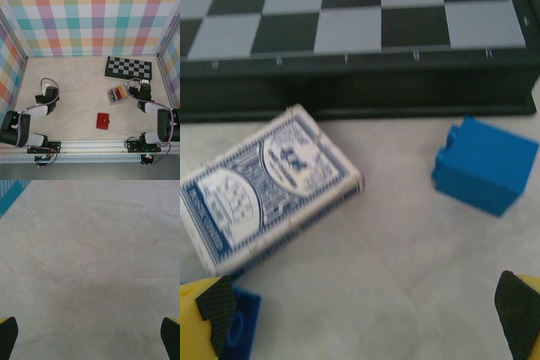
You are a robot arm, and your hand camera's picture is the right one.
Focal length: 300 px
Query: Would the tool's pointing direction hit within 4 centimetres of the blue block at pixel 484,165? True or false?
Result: False.
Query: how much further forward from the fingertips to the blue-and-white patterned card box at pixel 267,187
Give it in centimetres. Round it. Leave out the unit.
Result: 7
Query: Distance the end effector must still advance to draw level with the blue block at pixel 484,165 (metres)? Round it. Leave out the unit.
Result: 0.06
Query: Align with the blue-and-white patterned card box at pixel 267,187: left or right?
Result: left
